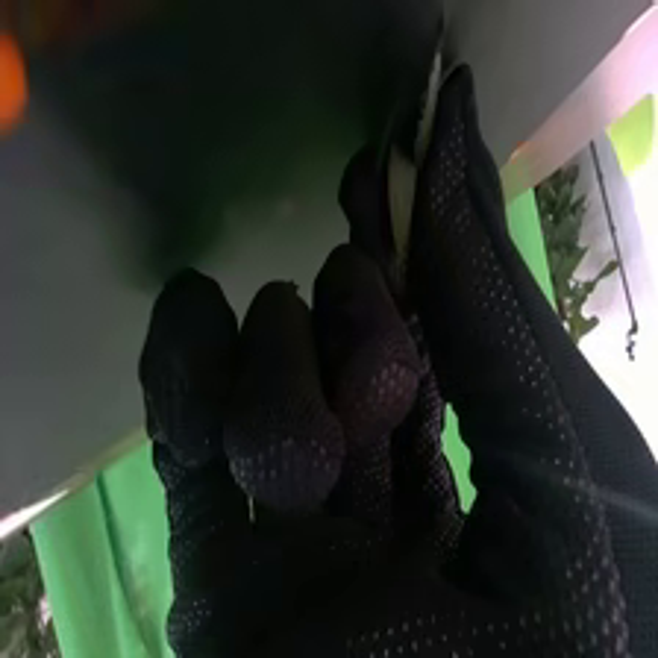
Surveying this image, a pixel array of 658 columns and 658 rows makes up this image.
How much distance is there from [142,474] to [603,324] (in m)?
3.07

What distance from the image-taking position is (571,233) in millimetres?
2561

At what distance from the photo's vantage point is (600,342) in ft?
8.30

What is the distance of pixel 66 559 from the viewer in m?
1.20

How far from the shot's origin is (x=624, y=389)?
2.41 m

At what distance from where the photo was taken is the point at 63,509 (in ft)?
3.97

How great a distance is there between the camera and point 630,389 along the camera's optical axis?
2.38m

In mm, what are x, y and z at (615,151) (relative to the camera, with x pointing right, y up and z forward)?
(1997, 697, 2320)

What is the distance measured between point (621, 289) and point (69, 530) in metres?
3.35

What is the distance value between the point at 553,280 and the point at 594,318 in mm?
352

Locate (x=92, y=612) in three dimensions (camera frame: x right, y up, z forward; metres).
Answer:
(-0.875, -0.587, 1.200)

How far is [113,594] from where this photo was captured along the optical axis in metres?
1.21

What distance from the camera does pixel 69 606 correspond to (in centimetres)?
119.1

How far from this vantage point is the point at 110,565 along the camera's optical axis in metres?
1.22

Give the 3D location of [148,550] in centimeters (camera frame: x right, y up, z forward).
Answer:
(-67.8, -46.5, 121.5)
